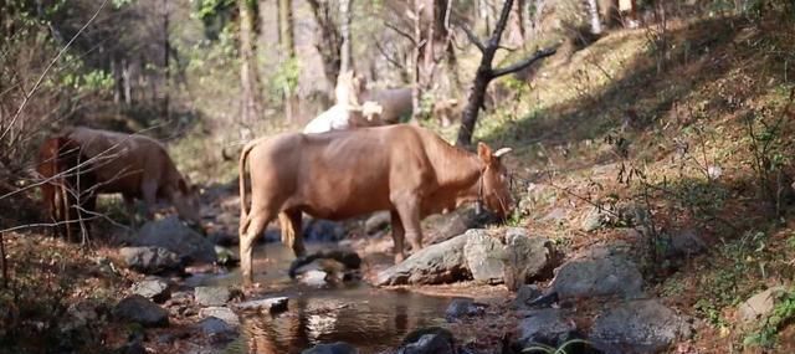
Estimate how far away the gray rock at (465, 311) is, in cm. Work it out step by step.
Opposite edges: (444, 314), (486, 305)
True size ≈ 38.1 cm
Size in pixels = √((486 - 444)² + (314 - 305)²) = 43 px
Focal length ≈ 980 px
Depth = focal length × true size / size in pixels = 980 × 38.1 / 43 = 868.3 cm
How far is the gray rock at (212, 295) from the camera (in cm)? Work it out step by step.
Opposite edges: (193, 295), (230, 295)
True size ≈ 37.8 cm
Size in pixels = 230 - 193 = 37 px
Depth = focal length × true size / size in pixels = 980 × 37.8 / 37 = 1001.2 cm
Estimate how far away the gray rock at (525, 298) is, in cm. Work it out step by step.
Opposite edges: (514, 306), (536, 285)
True size ≈ 27.8 cm
Size in pixels = √((536 - 514)² + (306 - 285)²) = 30 px
Depth = focal length × true size / size in pixels = 980 × 27.8 / 30 = 908.1 cm
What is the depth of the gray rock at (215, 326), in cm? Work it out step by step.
Opposite edges: (200, 328), (233, 325)
True size ≈ 28.5 cm
Size in pixels = √((233 - 200)² + (328 - 325)²) = 33 px
Depth = focal length × true size / size in pixels = 980 × 28.5 / 33 = 846.4 cm
